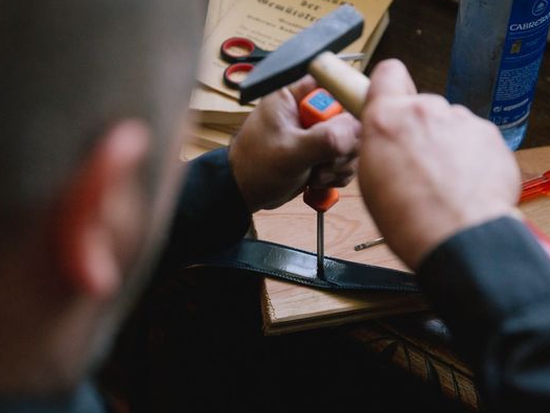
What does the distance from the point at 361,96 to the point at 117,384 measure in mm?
600

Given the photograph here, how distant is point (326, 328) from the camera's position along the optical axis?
0.71 metres

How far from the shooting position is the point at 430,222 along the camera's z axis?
17.6 inches

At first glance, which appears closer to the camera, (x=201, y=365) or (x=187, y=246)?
(x=187, y=246)

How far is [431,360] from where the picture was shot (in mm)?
686

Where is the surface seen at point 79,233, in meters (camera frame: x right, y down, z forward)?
(-0.08, 0.01, 0.34)

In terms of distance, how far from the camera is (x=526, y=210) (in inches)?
28.8

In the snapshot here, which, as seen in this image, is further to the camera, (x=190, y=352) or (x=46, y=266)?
(x=190, y=352)

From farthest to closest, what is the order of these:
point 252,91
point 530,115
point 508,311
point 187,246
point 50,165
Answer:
point 530,115 > point 187,246 > point 252,91 > point 508,311 > point 50,165

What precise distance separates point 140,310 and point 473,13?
440mm

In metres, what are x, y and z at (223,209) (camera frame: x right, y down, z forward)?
(-0.04, 0.00, 0.68)

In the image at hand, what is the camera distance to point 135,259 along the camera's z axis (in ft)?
1.27

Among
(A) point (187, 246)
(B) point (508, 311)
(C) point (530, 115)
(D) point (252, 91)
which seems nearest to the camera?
(B) point (508, 311)

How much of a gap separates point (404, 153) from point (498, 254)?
8 centimetres

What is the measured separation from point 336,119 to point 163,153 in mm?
258

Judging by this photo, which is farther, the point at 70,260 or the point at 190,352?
the point at 190,352

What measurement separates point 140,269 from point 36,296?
0.07 m

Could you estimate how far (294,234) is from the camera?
721mm

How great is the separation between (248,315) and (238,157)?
0.21 m

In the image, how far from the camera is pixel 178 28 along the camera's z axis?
1.20 ft

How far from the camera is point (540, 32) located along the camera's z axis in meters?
0.72

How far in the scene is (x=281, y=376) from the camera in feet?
2.77

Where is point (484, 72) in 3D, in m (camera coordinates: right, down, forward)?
(0.20, -0.13, 0.76)
